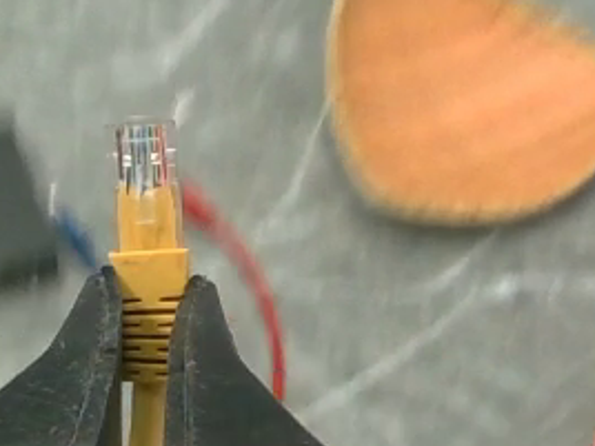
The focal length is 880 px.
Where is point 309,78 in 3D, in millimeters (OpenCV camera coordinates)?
(7, -100, 606)

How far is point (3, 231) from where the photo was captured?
0.475 m

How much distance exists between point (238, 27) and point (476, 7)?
0.553 feet

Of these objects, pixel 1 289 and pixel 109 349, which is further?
pixel 1 289

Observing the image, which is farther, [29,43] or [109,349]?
[29,43]

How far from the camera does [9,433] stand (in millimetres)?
80

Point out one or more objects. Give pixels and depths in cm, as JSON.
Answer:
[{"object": "plug", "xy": [145, 191], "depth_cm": 14.2}]

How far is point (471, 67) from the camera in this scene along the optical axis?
625 mm

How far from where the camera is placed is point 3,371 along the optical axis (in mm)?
462

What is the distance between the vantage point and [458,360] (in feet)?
1.708

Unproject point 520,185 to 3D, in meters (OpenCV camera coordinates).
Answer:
(0.138, -0.024, 0.571)

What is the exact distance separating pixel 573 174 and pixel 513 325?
10.8 centimetres

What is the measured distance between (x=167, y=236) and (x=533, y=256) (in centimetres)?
45.6

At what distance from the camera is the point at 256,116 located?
581mm

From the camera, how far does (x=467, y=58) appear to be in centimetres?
62.7

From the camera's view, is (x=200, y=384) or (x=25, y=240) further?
(x=25, y=240)

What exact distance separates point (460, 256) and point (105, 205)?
22.1 centimetres

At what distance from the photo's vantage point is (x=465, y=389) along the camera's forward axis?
0.513 metres
